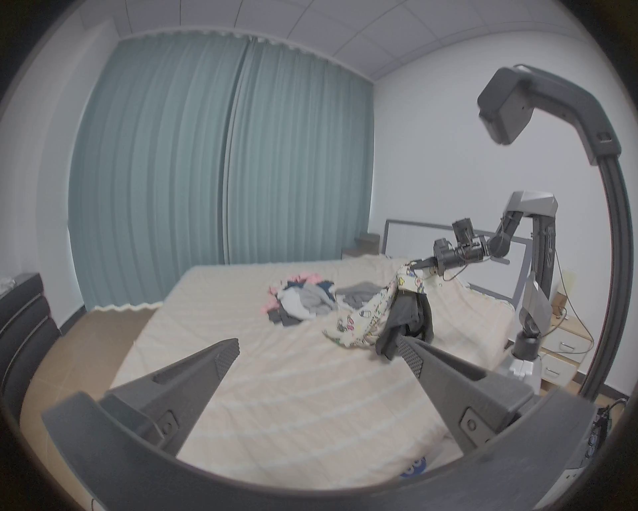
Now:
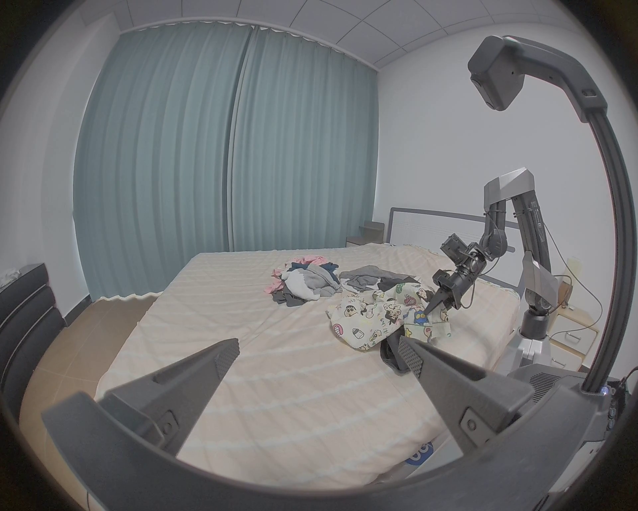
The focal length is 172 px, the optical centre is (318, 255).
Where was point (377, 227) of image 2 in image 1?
[372, 239]
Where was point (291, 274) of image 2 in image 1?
[286, 293]
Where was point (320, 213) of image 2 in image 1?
[315, 225]
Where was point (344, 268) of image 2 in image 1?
[340, 284]
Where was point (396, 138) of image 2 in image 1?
[392, 150]
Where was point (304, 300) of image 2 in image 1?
[300, 320]
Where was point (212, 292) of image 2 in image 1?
[208, 310]
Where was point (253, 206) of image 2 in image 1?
[248, 218]
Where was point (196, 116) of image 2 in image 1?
[192, 127]
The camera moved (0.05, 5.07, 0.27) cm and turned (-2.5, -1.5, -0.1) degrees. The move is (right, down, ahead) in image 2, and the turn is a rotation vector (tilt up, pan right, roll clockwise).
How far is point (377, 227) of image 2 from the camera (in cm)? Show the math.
Same point in image 1: (372, 239)
Lens distortion: small
With the camera's turn undone = (372, 239) rotated by (2.5, 1.5, 0.1) degrees = (377, 231)
Parallax in y = 231 - 227 = 4 px, too small to triangulate
Estimated depth ~ 203.6 cm
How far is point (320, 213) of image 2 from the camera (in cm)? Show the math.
Same point in image 1: (315, 225)
Lens distortion: small
With the camera's turn undone = (315, 225) rotated by (2.5, 1.5, 0.1) degrees = (320, 217)
Parallax in y = 217 - 213 = 4 px, too small to triangulate
Estimated depth ~ 184.0 cm
